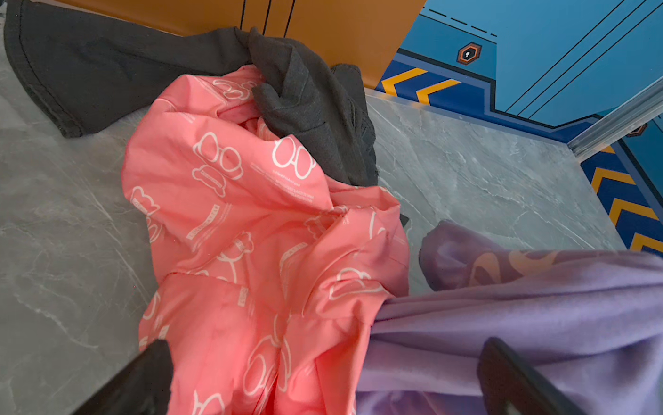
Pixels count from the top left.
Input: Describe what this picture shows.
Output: Several crumpled fabric items, in dark grey, patterned coral pink and purple, lie on a grey marbled surface in front of orange and blue panels.
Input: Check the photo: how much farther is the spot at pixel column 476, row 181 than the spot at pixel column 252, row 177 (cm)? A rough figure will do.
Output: 36 centimetres
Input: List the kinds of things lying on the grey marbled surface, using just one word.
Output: Fabrics
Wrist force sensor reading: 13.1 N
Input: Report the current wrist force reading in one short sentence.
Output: The wrist force sensor reads 13.1 N.
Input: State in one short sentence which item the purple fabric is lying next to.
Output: The purple fabric is next to the coral-pink patterned fabric.
